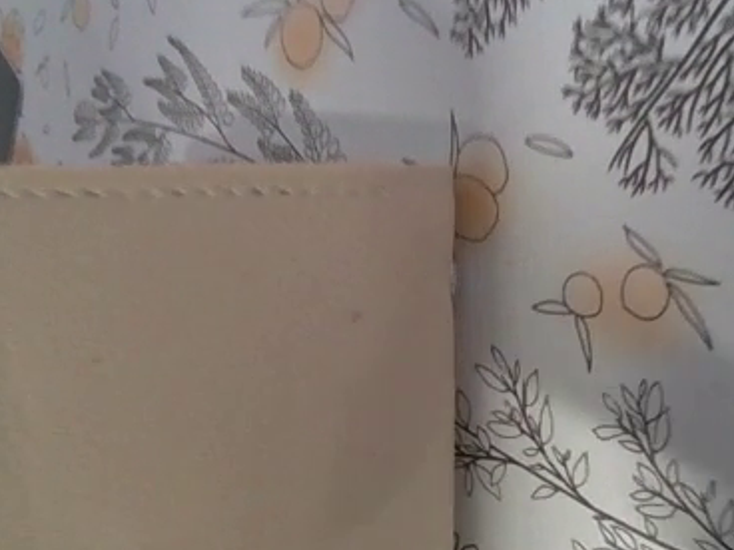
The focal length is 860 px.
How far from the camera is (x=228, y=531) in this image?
0.10 metres

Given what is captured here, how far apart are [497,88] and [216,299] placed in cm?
4.7

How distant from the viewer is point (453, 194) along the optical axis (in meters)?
0.12

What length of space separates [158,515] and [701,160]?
0.07 metres

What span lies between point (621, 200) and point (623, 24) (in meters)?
0.02

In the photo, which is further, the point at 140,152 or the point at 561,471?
the point at 140,152

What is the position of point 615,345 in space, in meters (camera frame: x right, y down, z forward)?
(0.031, 0.009, 0.105)

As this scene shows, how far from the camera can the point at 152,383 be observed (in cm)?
10.0

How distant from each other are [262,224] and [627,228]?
44 millimetres

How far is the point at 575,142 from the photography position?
0.11m

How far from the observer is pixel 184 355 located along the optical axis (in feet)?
0.33

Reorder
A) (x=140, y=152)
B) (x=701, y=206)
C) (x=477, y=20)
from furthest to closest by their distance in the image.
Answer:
1. (x=140, y=152)
2. (x=477, y=20)
3. (x=701, y=206)

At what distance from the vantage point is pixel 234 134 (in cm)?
16.6

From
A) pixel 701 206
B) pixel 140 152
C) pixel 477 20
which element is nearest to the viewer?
pixel 701 206

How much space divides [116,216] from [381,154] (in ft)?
0.16

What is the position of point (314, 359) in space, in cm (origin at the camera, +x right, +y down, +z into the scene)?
(-0.6, 1.1, 10.7)

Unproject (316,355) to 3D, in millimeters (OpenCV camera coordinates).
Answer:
(-6, 10, 107)

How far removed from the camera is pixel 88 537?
0.330 feet

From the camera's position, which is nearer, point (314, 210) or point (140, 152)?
point (314, 210)

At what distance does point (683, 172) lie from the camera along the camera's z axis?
0.317ft

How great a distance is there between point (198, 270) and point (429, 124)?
0.04 metres

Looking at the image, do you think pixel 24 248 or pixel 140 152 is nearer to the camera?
pixel 24 248

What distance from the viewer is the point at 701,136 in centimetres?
9.5
